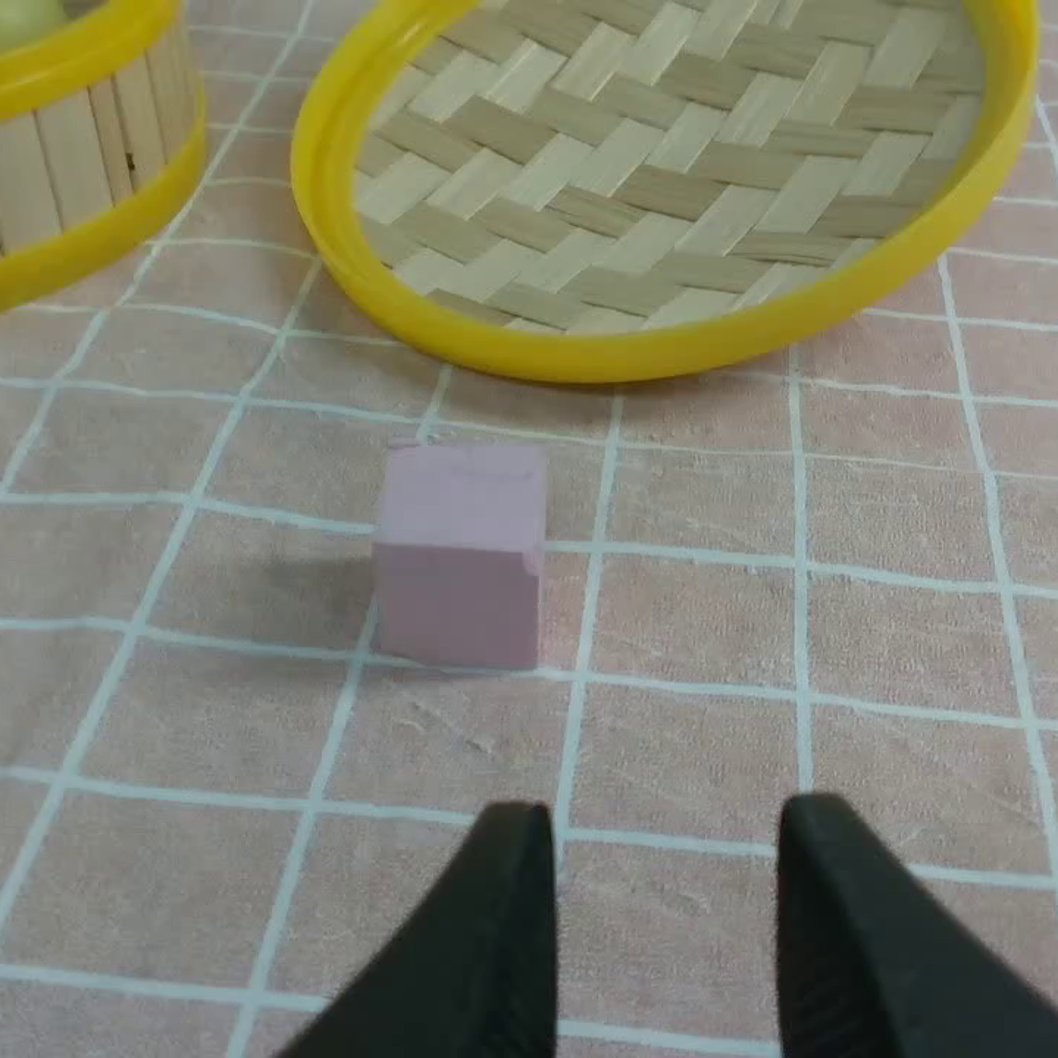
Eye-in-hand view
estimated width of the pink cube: 34 mm
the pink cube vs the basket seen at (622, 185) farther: the basket
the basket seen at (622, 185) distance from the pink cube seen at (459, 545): 196 mm
